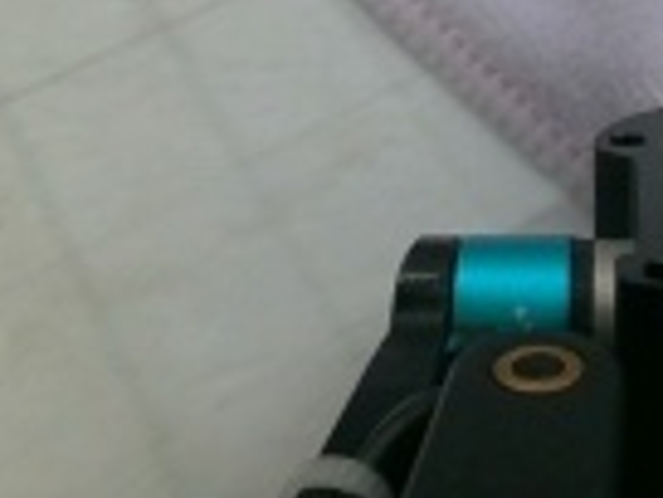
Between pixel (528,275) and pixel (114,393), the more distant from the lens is pixel (114,393).
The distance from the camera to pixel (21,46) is fourteen centimetres.
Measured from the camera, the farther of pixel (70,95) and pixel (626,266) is pixel (70,95).
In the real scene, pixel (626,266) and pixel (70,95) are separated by eight centimetres, point to point.
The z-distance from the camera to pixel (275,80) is thirteen centimetres.
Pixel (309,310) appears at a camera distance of twelve centimetres.
